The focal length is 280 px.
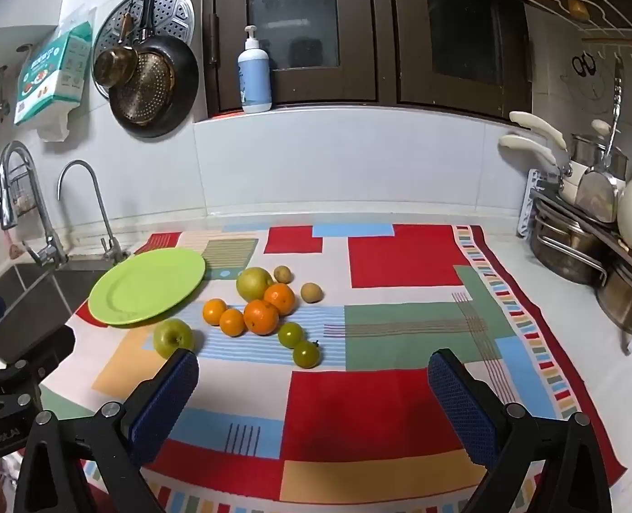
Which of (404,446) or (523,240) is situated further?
(523,240)

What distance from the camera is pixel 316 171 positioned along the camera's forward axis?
0.532m

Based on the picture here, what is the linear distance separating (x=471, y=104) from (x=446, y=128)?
130mm

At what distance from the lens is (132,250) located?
1.852 feet

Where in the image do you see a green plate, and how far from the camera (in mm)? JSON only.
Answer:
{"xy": [148, 288], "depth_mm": 406}

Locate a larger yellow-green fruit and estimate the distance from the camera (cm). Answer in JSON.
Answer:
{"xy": [254, 284], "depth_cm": 35.5}

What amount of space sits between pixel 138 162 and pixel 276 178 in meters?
0.334

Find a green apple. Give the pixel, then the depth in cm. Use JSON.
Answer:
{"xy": [174, 337], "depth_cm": 27.0}

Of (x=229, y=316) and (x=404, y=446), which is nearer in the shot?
(x=404, y=446)

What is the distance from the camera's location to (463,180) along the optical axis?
0.518m

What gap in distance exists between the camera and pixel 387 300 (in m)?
0.372

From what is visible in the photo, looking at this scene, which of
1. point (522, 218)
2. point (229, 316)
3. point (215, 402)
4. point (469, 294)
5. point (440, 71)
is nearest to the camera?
point (215, 402)

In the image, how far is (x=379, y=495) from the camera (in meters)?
0.153

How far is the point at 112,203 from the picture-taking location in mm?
574

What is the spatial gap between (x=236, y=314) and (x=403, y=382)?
205 millimetres

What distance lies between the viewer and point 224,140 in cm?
50.4

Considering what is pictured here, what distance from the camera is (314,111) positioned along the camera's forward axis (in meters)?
0.474

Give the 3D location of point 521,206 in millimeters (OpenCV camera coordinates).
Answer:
(490, -125, 529)

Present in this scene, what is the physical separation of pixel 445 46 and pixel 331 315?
60.0 centimetres

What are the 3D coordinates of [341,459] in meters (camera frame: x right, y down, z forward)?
(0.021, 0.167, 0.186)

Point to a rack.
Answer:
(624, 252)
